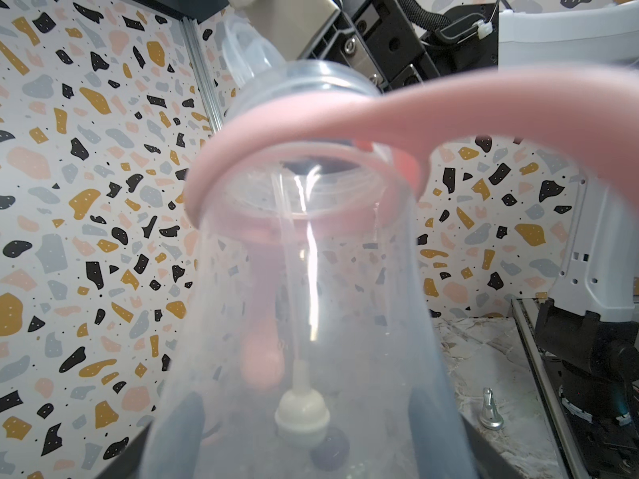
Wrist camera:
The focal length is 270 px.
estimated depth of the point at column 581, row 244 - 345 millimetres
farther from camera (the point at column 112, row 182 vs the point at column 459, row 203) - the point at column 459, row 203
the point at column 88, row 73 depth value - 565 millimetres
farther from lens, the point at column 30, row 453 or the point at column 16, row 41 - the point at column 16, row 41
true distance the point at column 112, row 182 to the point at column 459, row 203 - 827 millimetres
